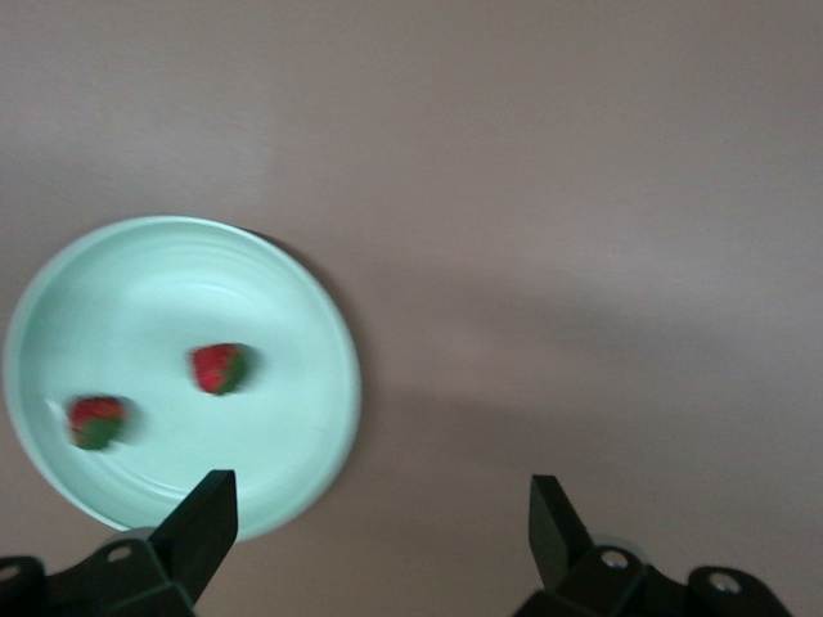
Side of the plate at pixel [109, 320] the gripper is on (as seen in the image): right
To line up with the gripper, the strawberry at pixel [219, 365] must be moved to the right in this image.
